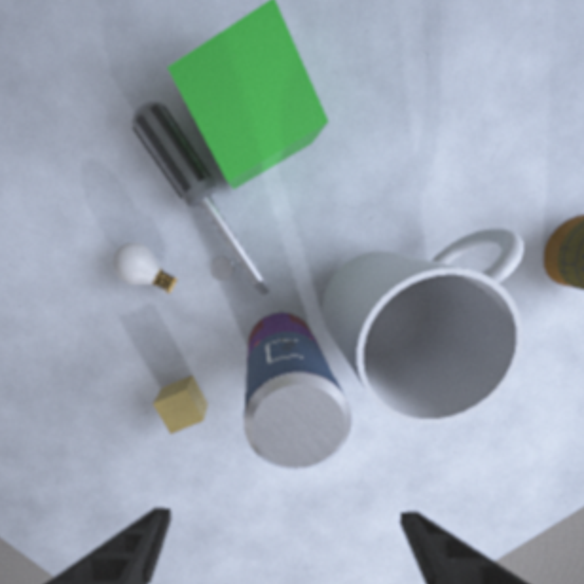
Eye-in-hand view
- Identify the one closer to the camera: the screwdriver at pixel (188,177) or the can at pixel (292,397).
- The can.
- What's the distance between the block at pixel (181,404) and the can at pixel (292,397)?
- 14.0 centimetres.
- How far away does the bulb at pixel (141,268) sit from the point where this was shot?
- 26.4 centimetres.
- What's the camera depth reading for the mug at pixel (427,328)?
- 30.9 centimetres.
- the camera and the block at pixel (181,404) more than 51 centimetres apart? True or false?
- False.
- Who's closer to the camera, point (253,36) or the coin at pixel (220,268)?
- Point (253,36).
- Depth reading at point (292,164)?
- 29.0 centimetres.
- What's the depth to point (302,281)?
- 30.5 centimetres.
